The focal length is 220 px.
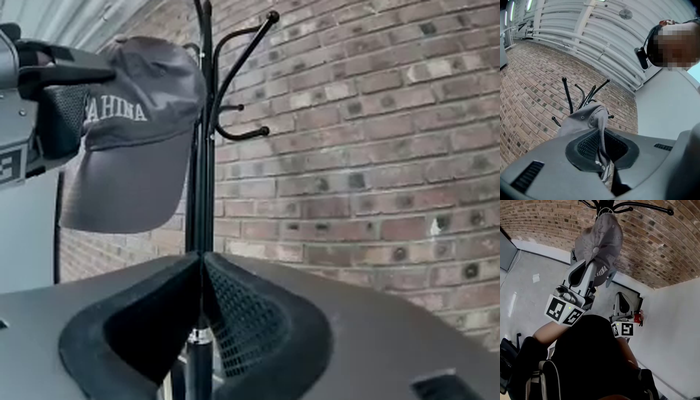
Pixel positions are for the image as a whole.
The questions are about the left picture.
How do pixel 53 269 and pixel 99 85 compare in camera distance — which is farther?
pixel 53 269

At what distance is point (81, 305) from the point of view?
5.8 cm

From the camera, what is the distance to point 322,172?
1.886 feet

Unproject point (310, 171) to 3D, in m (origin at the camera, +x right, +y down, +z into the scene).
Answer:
(0.161, -0.071, 0.589)

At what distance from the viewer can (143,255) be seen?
896 mm

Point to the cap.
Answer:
(131, 146)

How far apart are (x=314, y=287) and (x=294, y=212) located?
0.53 meters

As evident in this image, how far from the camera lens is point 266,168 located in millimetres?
643

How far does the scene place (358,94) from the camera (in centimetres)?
52.3

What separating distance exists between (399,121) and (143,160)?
570 mm

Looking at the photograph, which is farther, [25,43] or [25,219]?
[25,219]

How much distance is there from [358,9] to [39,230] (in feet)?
7.16

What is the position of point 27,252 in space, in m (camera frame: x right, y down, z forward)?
(-1.543, 0.494, 1.145)

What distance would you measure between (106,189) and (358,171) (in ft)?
1.77

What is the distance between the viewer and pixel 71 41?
3.674 feet

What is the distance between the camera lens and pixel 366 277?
0.53 meters

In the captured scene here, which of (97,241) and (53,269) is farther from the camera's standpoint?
(53,269)

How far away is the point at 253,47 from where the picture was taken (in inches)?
12.89
